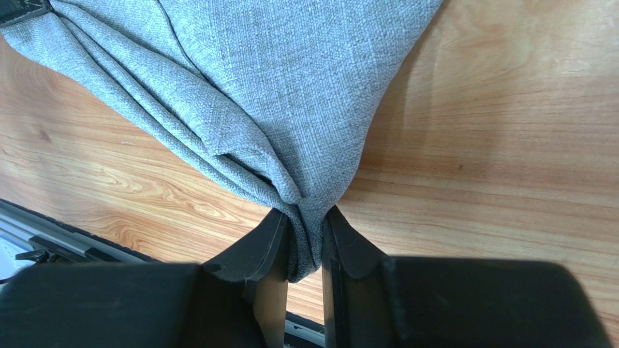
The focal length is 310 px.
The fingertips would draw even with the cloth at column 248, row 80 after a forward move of 32 mm.
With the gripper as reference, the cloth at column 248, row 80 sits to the left.
